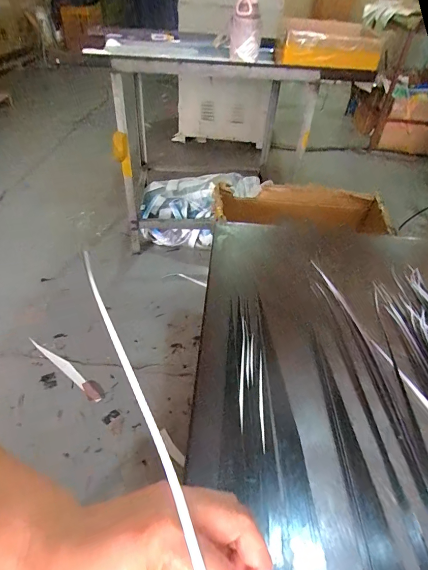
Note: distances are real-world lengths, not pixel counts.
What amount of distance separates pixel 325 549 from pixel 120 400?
3.408 ft

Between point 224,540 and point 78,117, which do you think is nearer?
point 224,540

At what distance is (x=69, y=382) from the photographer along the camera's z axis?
1.217 meters

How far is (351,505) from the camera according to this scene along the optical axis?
0.832 ft

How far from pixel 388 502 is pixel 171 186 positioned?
5.355ft

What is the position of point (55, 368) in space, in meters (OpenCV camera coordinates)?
(-0.566, 0.296, 1.253)

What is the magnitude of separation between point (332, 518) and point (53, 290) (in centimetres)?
151.9

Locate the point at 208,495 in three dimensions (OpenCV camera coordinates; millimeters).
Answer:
(-4, 132, 221)

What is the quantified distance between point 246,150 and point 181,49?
1210 millimetres

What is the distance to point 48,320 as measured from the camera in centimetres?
144.2

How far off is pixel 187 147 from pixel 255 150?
0.499 m

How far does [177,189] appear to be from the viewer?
1.736 m

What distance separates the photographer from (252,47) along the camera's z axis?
3.790 feet

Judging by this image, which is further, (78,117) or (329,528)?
(78,117)

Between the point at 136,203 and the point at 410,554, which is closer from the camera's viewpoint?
the point at 410,554

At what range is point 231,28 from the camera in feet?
3.786

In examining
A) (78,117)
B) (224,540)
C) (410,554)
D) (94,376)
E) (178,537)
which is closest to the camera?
(178,537)

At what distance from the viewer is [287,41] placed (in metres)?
1.148

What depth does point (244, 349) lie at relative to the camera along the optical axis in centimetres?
34.9

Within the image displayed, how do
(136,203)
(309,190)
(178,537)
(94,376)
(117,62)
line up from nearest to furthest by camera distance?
(178,537), (309,190), (117,62), (94,376), (136,203)

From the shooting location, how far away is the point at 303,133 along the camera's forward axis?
4.473 ft

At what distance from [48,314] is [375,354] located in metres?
1.407

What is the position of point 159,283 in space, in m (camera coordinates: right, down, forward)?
(-0.247, -0.008, 1.587)
